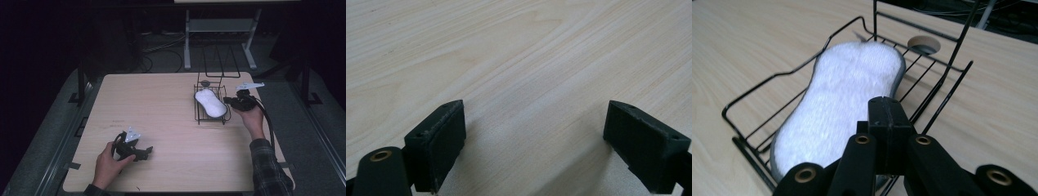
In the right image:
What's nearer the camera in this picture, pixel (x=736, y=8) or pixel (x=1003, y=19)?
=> Pixel (x=736, y=8)
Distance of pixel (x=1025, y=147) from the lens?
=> 16.6 centimeters
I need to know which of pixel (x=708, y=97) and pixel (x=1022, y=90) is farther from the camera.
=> Pixel (x=708, y=97)
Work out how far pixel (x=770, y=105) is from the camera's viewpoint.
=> 22.0 centimeters
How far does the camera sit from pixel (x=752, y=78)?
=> 25.3 centimeters
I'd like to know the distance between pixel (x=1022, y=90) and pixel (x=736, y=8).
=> 54.1 centimeters
